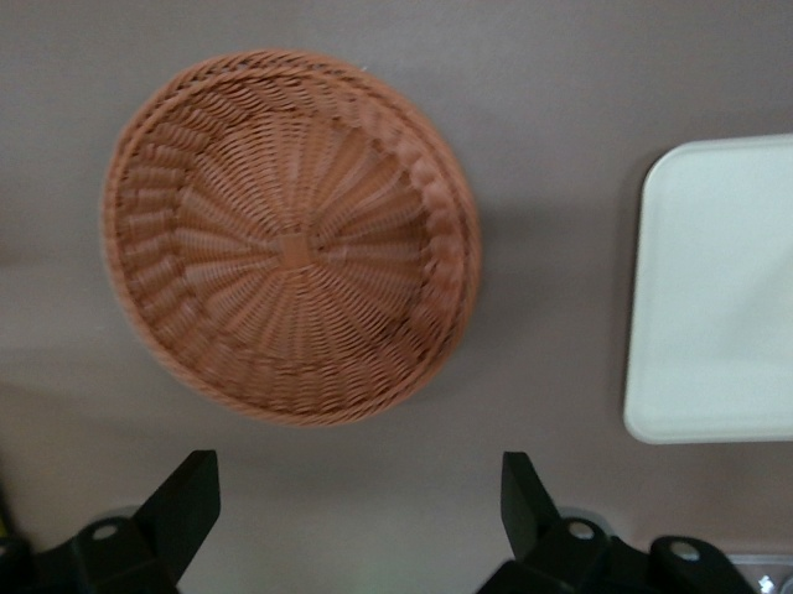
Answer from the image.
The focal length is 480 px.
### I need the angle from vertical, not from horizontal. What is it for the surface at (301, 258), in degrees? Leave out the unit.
89

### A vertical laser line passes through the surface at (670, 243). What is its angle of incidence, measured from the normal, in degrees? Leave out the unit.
1

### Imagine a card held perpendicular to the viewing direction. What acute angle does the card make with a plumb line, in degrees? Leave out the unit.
70

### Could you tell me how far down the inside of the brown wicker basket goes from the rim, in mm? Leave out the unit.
44

